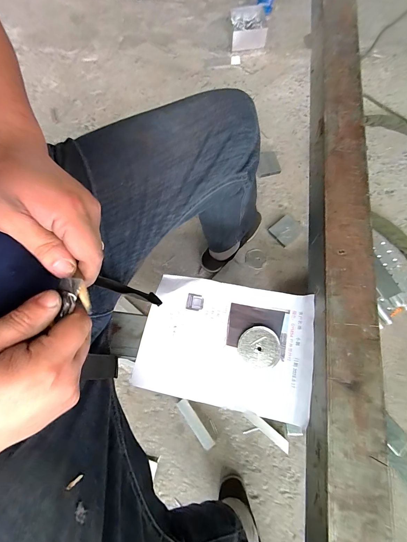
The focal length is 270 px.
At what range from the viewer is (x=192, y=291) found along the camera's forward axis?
0.496 metres

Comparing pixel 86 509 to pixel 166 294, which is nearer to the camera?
pixel 86 509

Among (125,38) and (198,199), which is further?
(125,38)

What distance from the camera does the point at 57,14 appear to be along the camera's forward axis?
1.375 m

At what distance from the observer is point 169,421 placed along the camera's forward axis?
72.3cm

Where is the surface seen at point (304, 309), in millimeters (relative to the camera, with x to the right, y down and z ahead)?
(178, 67, 462)

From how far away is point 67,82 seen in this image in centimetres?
116.2

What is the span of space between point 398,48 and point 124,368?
1.823 meters

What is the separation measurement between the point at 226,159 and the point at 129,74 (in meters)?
1.092

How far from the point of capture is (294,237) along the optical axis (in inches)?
34.63

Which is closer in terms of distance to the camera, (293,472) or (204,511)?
(204,511)

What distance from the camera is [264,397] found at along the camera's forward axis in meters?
0.428

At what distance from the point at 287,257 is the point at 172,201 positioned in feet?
1.913

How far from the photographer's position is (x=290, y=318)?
0.470m

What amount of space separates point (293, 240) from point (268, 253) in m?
0.112

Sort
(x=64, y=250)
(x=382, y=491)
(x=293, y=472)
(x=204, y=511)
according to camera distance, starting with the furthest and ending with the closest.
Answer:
(x=293, y=472), (x=204, y=511), (x=382, y=491), (x=64, y=250)

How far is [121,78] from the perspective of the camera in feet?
3.936

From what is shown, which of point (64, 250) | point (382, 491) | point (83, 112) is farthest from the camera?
point (83, 112)

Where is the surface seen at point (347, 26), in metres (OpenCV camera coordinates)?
(0.336, -0.570, 0.634)

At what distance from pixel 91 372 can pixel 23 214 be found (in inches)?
9.38

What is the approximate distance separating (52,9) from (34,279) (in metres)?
1.937

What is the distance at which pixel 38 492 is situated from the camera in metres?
0.271

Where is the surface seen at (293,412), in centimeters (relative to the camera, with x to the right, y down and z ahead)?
(14.3, 22.6, 41.6)
